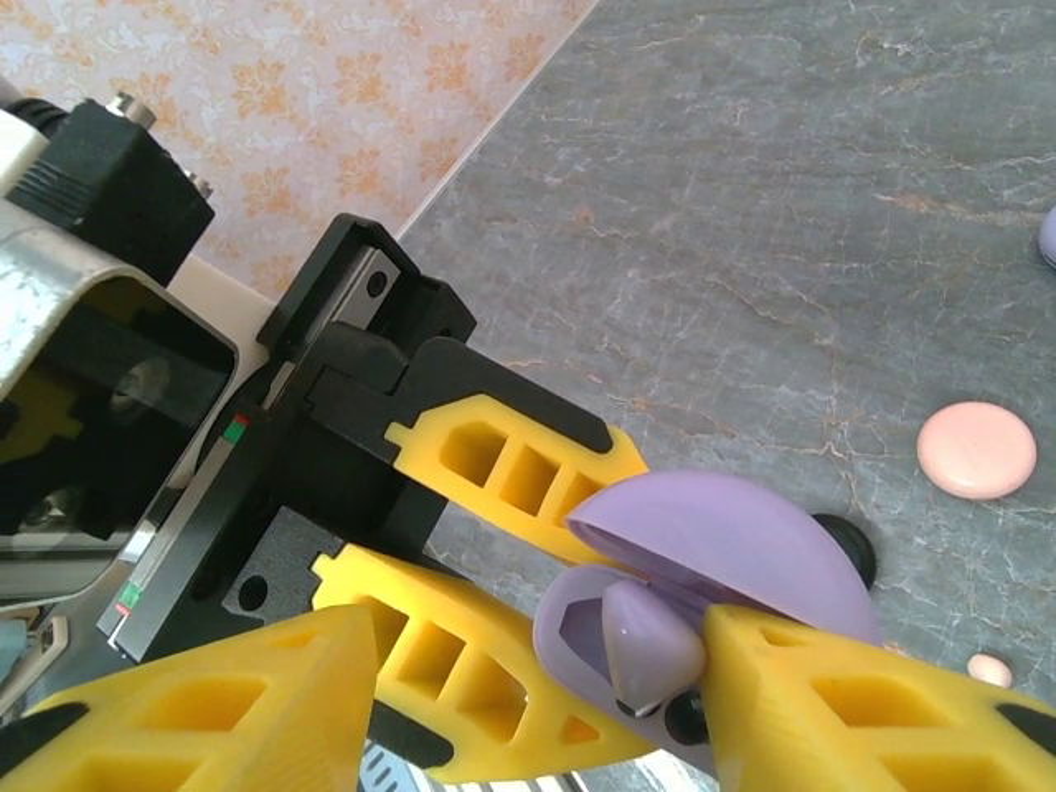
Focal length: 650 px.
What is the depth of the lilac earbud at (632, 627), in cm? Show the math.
Physical size ≈ 1.7 cm
Opposite edges: (605, 588), (677, 693)
Size in the image = √((677 − 605)² + (693 − 588)²) = 127 px
Distance from the camera = focal length × physical size ÷ size in the image = 650 × 1.7 ÷ 127 = 8.7 cm
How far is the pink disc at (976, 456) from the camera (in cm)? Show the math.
Physical size ≈ 4.8 cm
Opposite edges: (976, 403), (976, 499)
Size in the image = 499 − 403 = 96 px
Distance from the camera = focal length × physical size ÷ size in the image = 650 × 4.8 ÷ 96 = 32.5 cm
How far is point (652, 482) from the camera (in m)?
0.094
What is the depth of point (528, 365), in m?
0.508
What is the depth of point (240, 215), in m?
0.633
